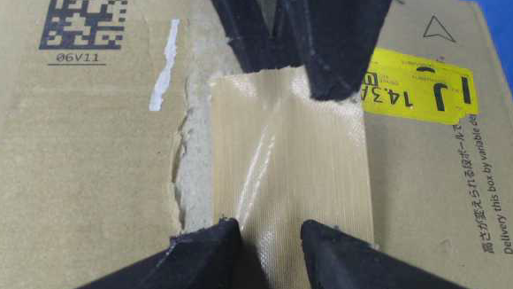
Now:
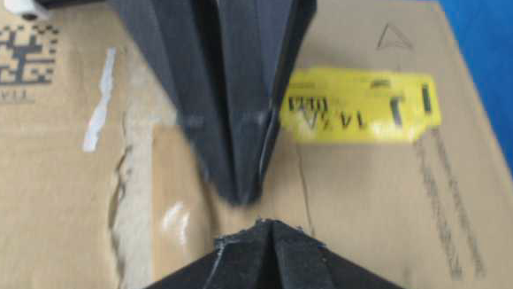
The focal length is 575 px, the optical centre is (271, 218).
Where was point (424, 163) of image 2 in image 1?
[463, 145]
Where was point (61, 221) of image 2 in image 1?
[129, 172]
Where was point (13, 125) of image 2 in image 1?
[85, 84]
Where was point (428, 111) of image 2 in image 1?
[467, 100]
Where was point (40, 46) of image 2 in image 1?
[110, 15]
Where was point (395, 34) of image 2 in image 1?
[440, 25]
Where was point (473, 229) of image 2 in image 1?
[506, 207]
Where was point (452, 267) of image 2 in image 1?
[484, 242]
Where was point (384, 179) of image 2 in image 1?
[425, 157]
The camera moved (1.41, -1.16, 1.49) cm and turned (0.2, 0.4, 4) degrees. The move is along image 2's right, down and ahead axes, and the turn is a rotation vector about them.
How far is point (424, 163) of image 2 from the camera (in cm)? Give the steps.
In image 1: (463, 145)
Lens distortion: small
With the camera's turn undone = (463, 145) rotated by (-0.2, -0.4, -4) degrees = (453, 134)
Parallax in x = 453 - 424 = 29 px
Pixels from centre = 453 - 271 = 182 px
Depth = (focal length × move right - pixels from centre × move ahead) / parallax = (575 × 1.41 - 182 × 1.49) / 29 = (810.75 - 271.18) / 29 = 539.57 / 29 = 18.6 cm
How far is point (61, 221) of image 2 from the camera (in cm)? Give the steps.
In image 1: (129, 172)
Lens distortion: small
With the camera's turn undone = (129, 172) rotated by (-0.2, -0.4, -4) degrees = (122, 184)
Parallax in x = 122 - 61 = 61 px
Pixels from centre = 122 - 271 = -149 px
Depth = (focal length × move right - pixels from centre × move ahead) / parallax = (575 × 1.41 - (-149) × 1.49) / 61 = (810.75 - (-222.01)) / 61 = 1032.76 / 61 = 16.9 cm
